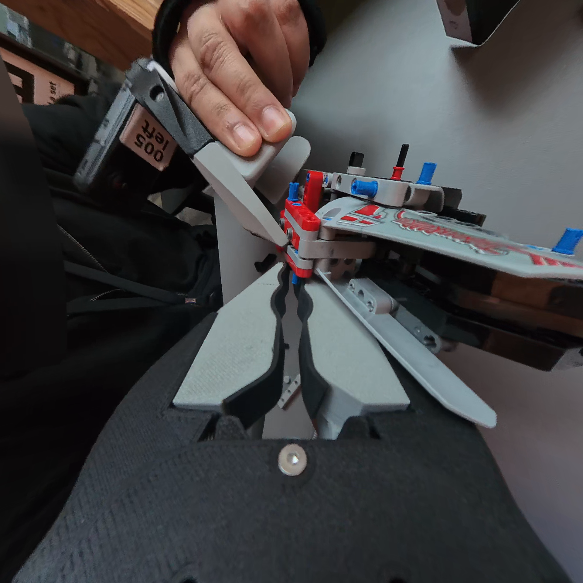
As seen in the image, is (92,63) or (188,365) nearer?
(188,365)

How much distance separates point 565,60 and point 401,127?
0.087 m

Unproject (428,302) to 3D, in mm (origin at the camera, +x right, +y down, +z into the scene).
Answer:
(44, 3, 79)

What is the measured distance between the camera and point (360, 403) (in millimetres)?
64

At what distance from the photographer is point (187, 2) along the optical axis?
135 mm

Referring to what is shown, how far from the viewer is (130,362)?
1.079 feet

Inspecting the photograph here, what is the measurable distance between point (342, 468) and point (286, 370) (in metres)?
0.237

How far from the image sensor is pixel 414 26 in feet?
0.607

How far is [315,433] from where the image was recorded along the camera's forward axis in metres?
0.248

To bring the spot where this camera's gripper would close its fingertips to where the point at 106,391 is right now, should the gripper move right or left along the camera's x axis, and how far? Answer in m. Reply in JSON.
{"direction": "left", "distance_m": 0.235}

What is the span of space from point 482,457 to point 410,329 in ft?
0.125

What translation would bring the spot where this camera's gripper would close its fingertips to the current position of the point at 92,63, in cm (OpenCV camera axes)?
(-268.9, -307.8, 315.8)

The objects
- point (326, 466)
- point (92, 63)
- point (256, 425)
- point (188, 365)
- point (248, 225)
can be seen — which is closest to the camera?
point (326, 466)

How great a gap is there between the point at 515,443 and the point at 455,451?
0.492 feet

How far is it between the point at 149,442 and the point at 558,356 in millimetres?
103

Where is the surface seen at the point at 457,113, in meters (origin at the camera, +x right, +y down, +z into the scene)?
(0.114, -0.123, 0.168)

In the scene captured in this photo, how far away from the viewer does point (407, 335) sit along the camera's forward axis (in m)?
0.082

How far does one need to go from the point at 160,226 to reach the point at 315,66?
310 millimetres

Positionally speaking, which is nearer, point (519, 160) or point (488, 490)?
point (488, 490)

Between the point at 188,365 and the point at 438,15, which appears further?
the point at 438,15

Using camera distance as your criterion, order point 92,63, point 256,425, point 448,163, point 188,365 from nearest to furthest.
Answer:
point 188,365, point 448,163, point 256,425, point 92,63

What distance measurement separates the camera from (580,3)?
131 millimetres

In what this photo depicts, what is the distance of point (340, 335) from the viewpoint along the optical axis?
8.6 centimetres

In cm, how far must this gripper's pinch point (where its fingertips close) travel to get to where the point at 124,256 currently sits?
32.0

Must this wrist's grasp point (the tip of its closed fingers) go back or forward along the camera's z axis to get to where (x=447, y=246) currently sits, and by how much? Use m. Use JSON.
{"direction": "back", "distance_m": 0.085}

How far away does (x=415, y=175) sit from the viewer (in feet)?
0.608

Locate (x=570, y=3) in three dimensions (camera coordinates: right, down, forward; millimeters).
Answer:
(152, -157, 133)
